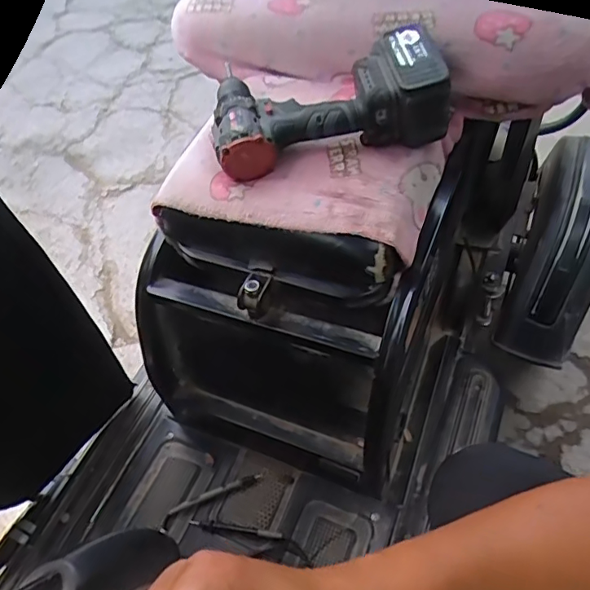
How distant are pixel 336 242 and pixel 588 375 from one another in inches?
28.14

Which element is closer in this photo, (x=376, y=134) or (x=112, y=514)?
(x=376, y=134)

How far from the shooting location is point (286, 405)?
0.65 metres

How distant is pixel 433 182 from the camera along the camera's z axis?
0.57 m

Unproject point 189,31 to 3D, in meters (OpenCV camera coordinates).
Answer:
(-0.137, -0.342, 0.670)

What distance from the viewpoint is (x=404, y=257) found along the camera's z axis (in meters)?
0.51

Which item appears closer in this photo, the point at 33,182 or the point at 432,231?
the point at 432,231

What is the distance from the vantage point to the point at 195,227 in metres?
0.56

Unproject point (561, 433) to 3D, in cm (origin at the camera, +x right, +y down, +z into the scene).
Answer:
(46.8, 24.5, 90.8)

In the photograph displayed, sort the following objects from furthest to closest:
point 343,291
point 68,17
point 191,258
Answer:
point 68,17, point 191,258, point 343,291

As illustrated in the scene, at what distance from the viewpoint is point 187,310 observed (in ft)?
1.93

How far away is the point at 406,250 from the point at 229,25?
1.249 feet

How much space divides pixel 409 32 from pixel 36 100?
169.4cm

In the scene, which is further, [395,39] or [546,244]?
[546,244]

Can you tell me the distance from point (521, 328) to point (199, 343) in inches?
18.64

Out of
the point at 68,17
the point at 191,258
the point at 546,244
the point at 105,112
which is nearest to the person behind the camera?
the point at 191,258

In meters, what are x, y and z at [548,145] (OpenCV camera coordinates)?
(0.512, -0.302, 1.041)

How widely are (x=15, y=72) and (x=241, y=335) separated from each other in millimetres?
1920

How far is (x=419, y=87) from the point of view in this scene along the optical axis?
0.49 metres

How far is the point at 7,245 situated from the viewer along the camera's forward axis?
57.5 cm

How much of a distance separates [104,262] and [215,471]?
75.9 cm

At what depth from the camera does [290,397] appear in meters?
0.63

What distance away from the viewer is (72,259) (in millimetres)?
1356
